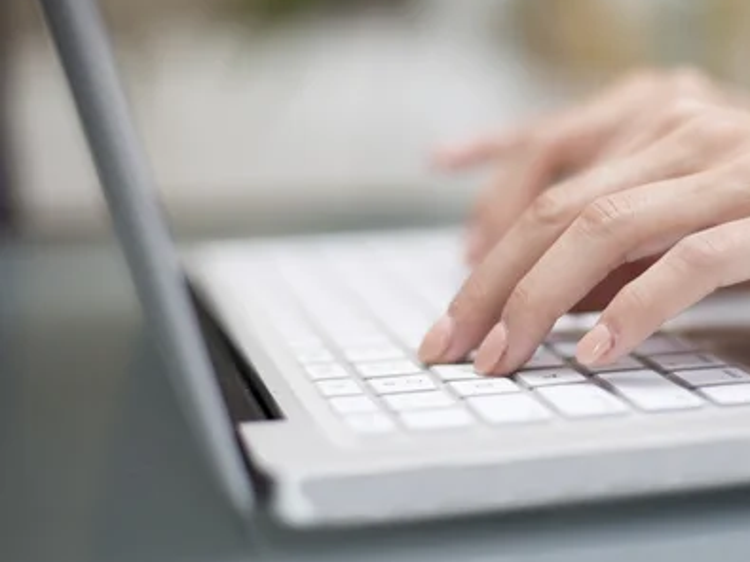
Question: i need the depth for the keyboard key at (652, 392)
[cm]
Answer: 49.5

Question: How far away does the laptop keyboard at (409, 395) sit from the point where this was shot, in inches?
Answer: 19.4

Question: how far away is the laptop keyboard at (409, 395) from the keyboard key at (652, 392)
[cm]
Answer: 5.9

